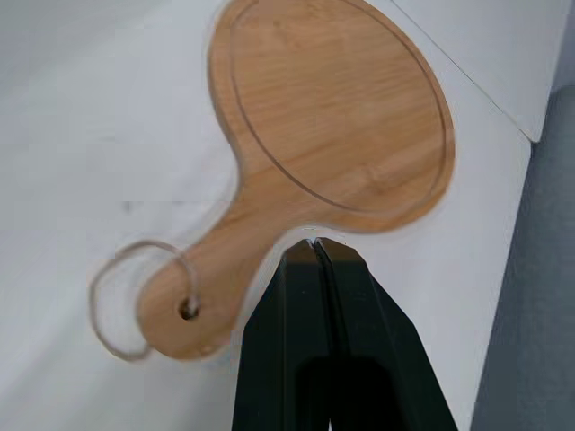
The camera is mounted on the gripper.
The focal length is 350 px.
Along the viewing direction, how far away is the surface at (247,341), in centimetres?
The surface at (247,341) sits about 6.3 cm away.
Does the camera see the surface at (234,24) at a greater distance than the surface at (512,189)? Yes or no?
no
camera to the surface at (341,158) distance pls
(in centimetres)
20.4 cm, roughly.
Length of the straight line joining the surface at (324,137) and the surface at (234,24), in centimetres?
Around 8.7 cm.
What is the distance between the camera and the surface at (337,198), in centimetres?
That's 19.4 cm.
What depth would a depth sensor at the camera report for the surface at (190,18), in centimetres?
Close to 20.3 cm.
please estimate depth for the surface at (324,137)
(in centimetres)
That's 20.4 cm.
